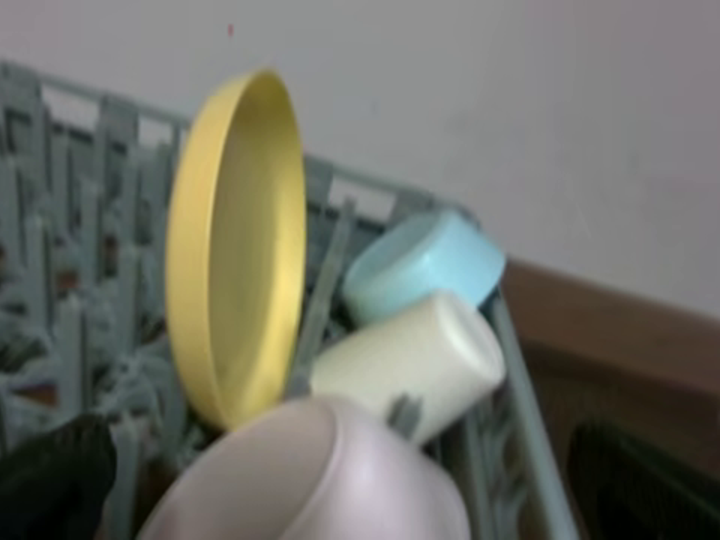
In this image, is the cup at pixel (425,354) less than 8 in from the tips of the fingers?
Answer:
yep
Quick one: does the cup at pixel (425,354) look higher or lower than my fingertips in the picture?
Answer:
higher
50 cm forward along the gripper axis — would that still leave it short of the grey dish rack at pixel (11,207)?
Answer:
nope
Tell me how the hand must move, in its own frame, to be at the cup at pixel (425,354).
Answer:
right 1.7 in, down 2.6 in, forward 4.7 in
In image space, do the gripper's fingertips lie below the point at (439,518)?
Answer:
nope
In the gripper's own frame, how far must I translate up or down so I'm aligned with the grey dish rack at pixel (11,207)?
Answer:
down 1.5 in
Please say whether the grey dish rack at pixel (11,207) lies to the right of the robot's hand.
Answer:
nope
